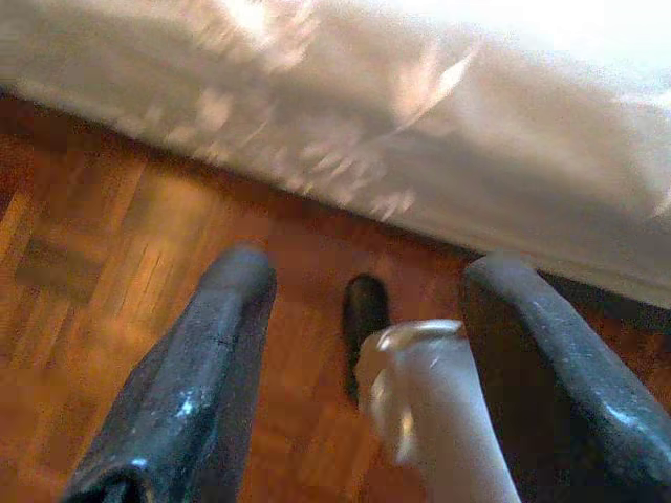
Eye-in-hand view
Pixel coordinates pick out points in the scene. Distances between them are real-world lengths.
From point x=280, y=96 to point x=79, y=362 it is 62 cm.
A string stretched from point x=263, y=334 to point x=423, y=307 would measure 62 cm.
Measured from the camera, point x=384, y=58 is 27 cm away.
Seen from the camera, point x=280, y=96 lies at a depth of 29 cm.
The distance from the camera to point x=549, y=110 is 26 cm.
The range from the camera to point x=263, y=334 is 9 cm.
Going straight from point x=67, y=399 to point x=549, y=110 covers 79 cm.
The camera is separated from point x=79, y=362 by 69 cm.
